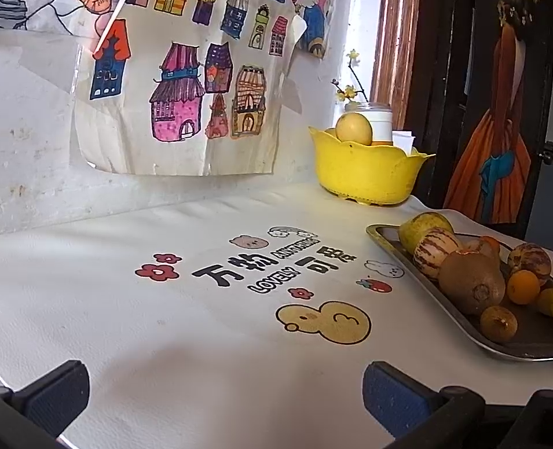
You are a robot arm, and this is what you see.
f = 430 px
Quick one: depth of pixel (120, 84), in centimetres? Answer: 38 cm
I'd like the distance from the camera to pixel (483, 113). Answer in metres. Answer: 1.09 m
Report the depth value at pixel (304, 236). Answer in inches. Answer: 18 in
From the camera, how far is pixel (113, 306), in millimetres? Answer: 242 mm
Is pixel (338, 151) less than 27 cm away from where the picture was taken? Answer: no
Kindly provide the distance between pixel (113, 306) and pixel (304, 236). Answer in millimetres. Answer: 256 mm
